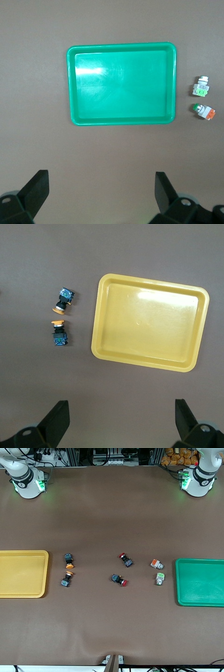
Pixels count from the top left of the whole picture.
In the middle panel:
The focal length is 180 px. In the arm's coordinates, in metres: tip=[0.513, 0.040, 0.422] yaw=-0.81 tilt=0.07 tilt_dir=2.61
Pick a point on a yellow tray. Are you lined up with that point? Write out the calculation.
Yellow tray: at (149, 363)
Spot straight below the gripper: (138, 337)
Gap right in the picture ≈ 0.035 m
Gap up in the picture ≈ -0.080 m
Picture right, in the arm's axes = (cos(yaw), sin(yaw)) = (cos(-0.81), sin(-0.81)) = (0.689, -0.724)
Picture up, in the arm's axes = (-sin(yaw), cos(yaw)) = (0.724, 0.689)
Move = gap right · picture right + gap up · picture up = 0.035 · (0.689, -0.724) + (-0.080) · (0.724, 0.689) = (-0.034, -0.080) m
New position = tip + move = (0.513, 0.040) + (-0.034, -0.080) = (0.479, -0.040) m
Distance to move = √((-0.034)² + (-0.080)²) = 0.087 m
Lined up (within 0.02 m)? 0.087 ≥ 0.02, so no
